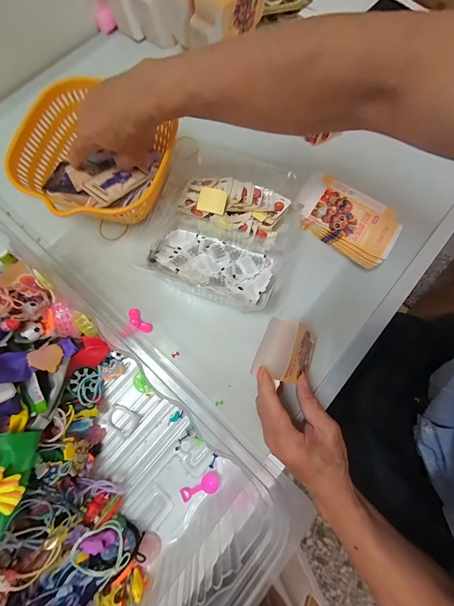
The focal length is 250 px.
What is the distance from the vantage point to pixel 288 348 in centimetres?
28.3

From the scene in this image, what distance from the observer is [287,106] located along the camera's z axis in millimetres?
233

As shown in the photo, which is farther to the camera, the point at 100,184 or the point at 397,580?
the point at 100,184

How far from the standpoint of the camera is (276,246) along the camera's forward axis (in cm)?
38.3

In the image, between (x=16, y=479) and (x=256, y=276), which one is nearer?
(x=16, y=479)

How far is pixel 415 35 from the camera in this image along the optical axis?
174 mm

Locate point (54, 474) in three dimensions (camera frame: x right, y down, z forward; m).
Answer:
(-0.189, 0.188, 0.278)

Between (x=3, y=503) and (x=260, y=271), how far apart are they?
0.37 m

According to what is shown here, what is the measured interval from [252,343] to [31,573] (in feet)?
1.10

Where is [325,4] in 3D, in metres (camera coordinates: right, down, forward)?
(0.193, -0.584, 0.499)

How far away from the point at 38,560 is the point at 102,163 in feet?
1.58

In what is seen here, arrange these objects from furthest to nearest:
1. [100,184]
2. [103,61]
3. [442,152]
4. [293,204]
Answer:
[103,61]
[293,204]
[100,184]
[442,152]

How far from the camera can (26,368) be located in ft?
0.93

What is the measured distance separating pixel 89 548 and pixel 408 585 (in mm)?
328

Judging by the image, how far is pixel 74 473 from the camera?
28.4 centimetres

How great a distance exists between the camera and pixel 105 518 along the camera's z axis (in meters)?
0.29

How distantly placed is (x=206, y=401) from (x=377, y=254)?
0.30m

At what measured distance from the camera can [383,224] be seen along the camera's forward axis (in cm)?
36.0

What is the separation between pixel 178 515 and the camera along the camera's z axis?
0.31 meters

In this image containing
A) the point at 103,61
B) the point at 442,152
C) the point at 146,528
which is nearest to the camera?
the point at 442,152

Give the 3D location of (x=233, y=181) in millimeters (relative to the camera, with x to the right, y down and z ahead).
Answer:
(11, -187, 392)

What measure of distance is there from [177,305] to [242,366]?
128mm

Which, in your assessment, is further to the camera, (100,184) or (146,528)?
(100,184)
